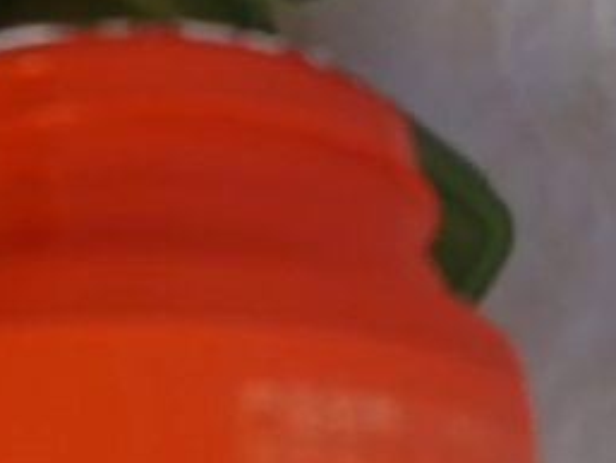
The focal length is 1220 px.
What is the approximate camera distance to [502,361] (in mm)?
73

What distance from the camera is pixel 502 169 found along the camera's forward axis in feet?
0.49

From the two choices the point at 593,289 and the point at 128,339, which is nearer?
the point at 128,339

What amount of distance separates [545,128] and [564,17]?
14 mm

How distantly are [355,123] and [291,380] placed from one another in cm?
2.1

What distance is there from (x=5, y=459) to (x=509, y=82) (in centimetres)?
10.3

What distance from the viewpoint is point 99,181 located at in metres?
0.07

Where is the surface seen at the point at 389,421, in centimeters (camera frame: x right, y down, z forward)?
(0.4, 1.0, 6.2)

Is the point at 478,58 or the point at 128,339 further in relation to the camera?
the point at 478,58

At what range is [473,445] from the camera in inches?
2.61

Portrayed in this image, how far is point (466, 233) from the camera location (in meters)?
0.12

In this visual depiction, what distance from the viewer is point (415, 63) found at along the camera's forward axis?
0.14m

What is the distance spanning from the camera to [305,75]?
0.242ft

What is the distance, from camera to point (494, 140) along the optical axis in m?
0.15

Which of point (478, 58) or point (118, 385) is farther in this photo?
point (478, 58)

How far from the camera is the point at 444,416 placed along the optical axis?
0.07m

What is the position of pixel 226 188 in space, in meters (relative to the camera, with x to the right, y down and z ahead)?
(-0.004, -0.002, 0.067)

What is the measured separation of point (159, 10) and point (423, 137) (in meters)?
0.03

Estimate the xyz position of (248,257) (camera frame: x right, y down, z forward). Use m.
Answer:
(-0.003, 0.001, 0.063)

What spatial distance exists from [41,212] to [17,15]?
0.05 meters
